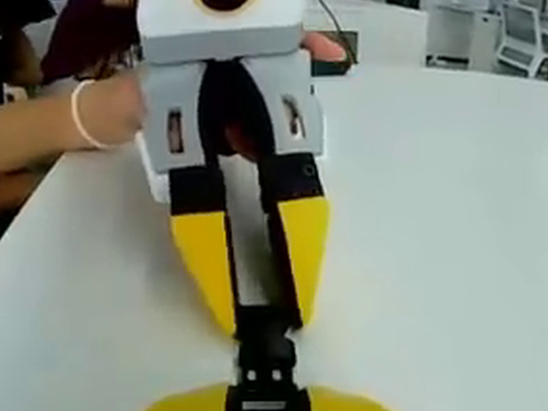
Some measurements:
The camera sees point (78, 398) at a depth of 123 millimeters.
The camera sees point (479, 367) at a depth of 132 millimeters.
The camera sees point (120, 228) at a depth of 216 millimeters.
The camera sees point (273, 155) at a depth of 175 millimeters.
